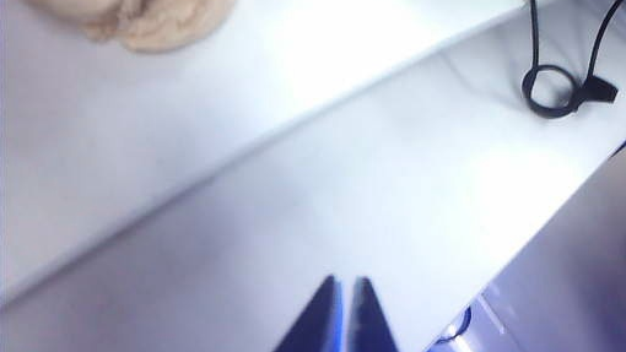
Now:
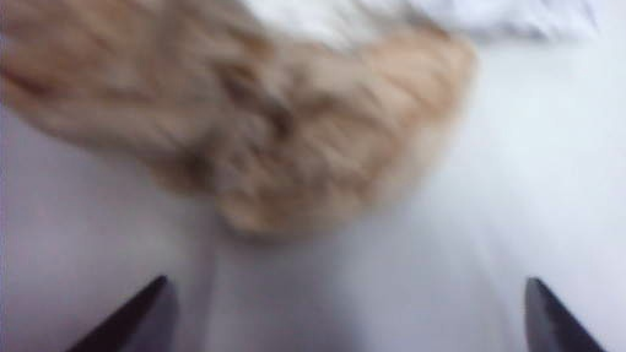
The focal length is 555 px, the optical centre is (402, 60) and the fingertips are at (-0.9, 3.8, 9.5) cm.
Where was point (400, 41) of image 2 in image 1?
out of view
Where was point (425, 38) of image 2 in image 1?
out of view
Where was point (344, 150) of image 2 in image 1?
[178, 10]
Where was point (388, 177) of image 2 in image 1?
[203, 21]
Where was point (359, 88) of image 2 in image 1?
out of view
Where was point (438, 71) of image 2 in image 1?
out of view
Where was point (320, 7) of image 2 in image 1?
out of view
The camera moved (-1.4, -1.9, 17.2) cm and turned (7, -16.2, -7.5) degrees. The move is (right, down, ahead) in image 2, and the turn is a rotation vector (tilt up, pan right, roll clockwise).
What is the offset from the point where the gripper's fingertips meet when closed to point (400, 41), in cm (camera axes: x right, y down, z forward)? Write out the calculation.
In image 1: out of view, so can't triangulate
Depth by eye ≈ 14.4 cm
Right of the camera = (x − centre x) × depth ÷ focal length = (400 − 402) × 14.4 ÷ 555 = -0.1 cm
Down from the camera = (y − centre y) × depth ÷ focal length = (41 − 60) × 14.4 ÷ 555 = -0.5 cm
Offset = (right, down, depth) − fingertips = (-0.1, -0.5, 14.4) − (-0.9, 3.8, 9.5) = (0.8, -4.3, 4.9) cm
Would closing now pinch that exact spot? no
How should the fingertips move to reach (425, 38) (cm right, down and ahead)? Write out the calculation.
In image 1: out of view, so can't triangulate
Depth by eye ≈ 14.5 cm
Right of the camera = (x − centre x) × depth ÷ focal length = (425 − 402) × 14.5 ÷ 555 = 0.6 cm
Down from the camera = (y − centre y) × depth ÷ focal length = (38 − 60) × 14.5 ÷ 555 = -0.6 cm
Offset = (right, down, depth) − fingertips = (0.6, -0.6, 14.5) − (-0.9, 3.8, 9.5) = (1.5, -4.4, 5.0) cm
Would closing now pinch that exact spot? no
